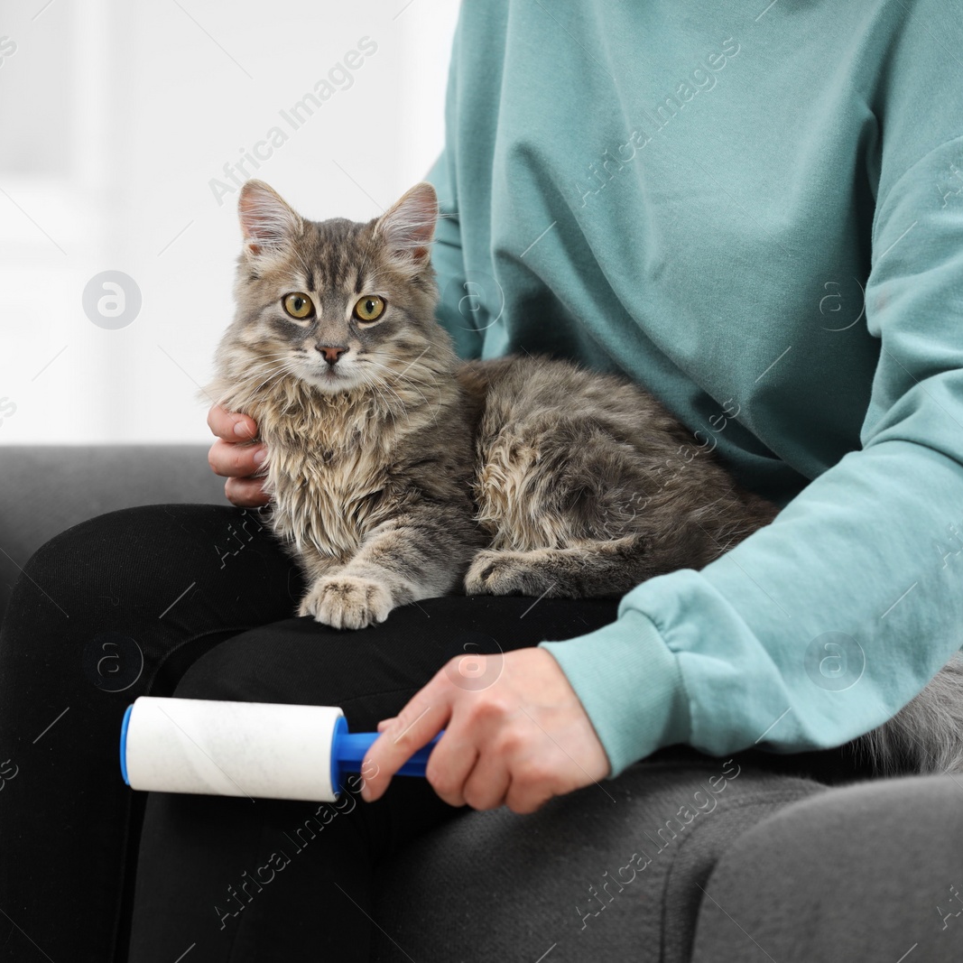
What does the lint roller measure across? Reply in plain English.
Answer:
Maybe 4.9 cm.
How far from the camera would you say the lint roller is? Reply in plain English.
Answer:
87.7 cm or so.
